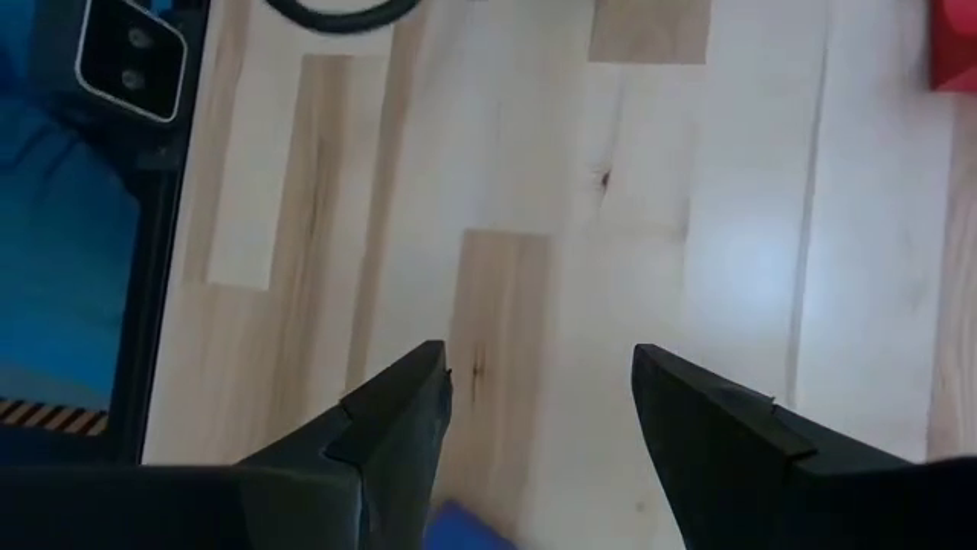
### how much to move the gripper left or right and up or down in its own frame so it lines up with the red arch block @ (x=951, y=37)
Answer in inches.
6 right, then 3 up

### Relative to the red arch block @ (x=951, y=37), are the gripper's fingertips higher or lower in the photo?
lower

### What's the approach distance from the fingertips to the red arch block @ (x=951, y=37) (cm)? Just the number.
9

